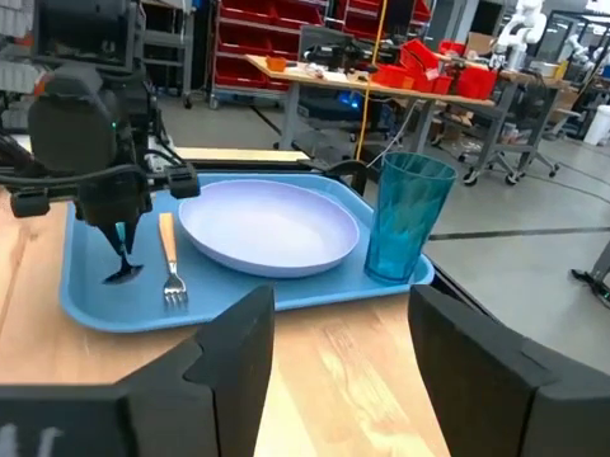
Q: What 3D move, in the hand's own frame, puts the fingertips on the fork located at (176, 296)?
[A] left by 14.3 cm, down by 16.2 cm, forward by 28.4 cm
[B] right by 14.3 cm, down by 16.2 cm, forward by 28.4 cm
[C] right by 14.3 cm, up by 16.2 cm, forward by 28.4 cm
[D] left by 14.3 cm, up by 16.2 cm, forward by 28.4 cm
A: A
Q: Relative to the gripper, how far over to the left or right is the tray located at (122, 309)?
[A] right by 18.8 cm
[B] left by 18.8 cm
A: B
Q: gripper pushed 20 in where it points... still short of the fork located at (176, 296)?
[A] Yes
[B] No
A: B
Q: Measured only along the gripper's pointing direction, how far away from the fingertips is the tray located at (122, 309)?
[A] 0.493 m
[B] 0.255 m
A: B
